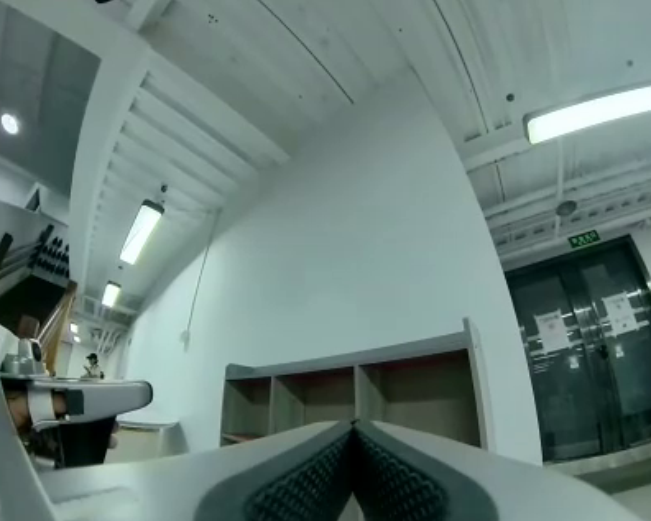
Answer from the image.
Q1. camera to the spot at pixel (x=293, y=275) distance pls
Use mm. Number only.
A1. 1062

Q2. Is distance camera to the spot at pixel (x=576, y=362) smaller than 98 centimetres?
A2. No.

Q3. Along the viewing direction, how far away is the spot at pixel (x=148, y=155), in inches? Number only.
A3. 72.8

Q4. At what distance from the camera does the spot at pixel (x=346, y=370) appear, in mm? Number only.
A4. 577

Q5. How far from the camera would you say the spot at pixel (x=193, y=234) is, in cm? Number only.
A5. 268.2

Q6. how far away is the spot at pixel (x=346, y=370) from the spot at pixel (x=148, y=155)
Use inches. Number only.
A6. 90.3

